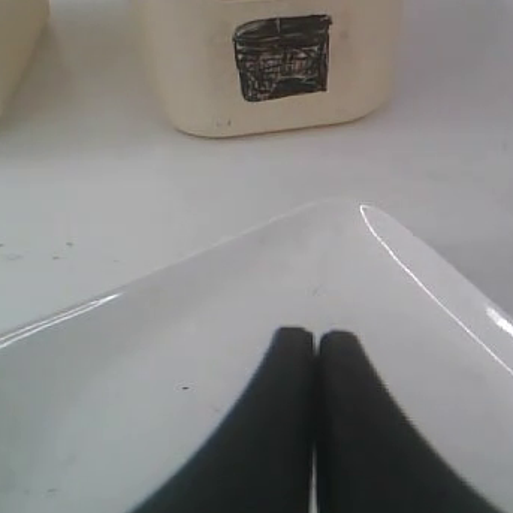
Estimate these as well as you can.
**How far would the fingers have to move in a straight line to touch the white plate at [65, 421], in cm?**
22.5

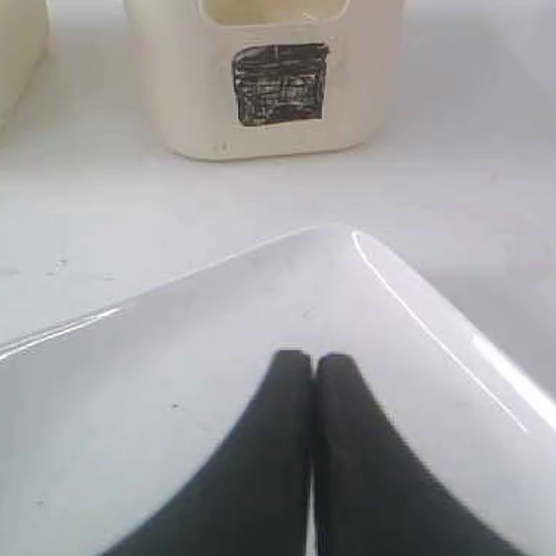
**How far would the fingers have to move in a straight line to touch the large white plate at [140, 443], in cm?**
20.7

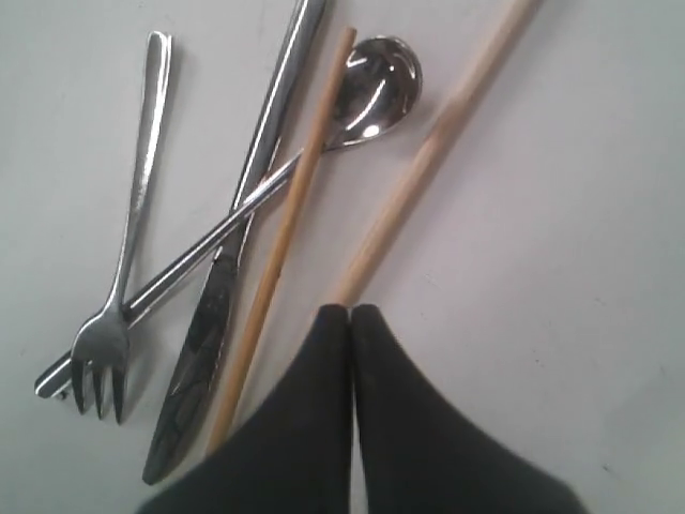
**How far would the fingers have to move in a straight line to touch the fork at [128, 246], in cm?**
13.1

